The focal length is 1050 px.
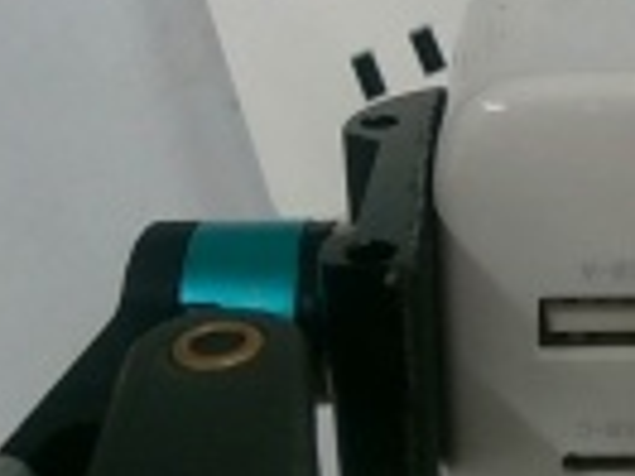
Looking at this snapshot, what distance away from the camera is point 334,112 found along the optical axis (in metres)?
0.231

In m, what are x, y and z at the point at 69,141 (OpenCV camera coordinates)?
(-0.063, -0.025, 0.288)

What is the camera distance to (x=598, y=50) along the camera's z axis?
9.2 cm

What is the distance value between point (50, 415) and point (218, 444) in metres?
0.020

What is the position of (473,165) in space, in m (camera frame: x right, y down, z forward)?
(0.014, -0.006, 0.089)

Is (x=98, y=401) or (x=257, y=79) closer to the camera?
(x=98, y=401)

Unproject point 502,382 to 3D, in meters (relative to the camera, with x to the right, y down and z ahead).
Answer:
(0.017, 0.013, 0.096)

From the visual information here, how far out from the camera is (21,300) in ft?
0.902

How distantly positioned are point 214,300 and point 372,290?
0.049 feet

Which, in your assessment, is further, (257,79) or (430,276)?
(257,79)

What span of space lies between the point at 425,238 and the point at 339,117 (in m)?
0.143

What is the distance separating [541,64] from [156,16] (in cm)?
21.8

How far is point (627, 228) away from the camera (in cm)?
8.8

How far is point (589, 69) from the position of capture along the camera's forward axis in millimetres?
86

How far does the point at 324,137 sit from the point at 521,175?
0.143 meters

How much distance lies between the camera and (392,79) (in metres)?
0.230

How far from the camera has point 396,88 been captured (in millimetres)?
229

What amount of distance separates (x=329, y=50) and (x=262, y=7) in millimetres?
21

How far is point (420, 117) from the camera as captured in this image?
0.111 m

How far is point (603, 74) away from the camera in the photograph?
8.5cm
